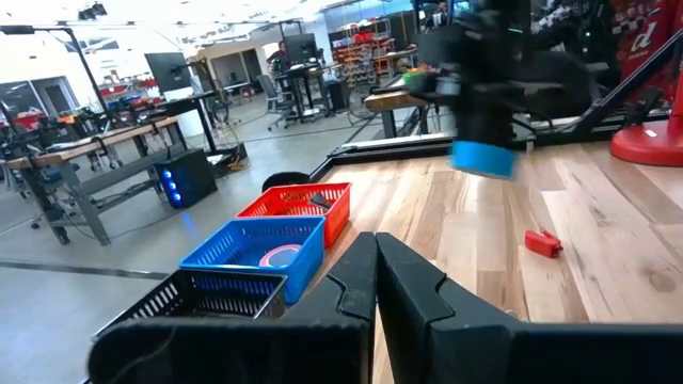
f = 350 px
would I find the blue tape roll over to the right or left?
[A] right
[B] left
A

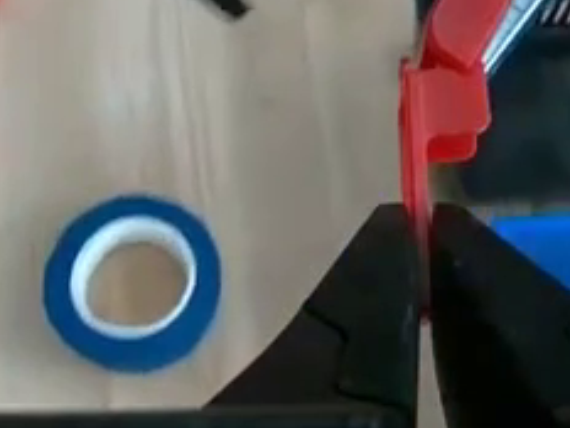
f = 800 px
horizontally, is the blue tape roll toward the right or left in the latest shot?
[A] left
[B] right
A

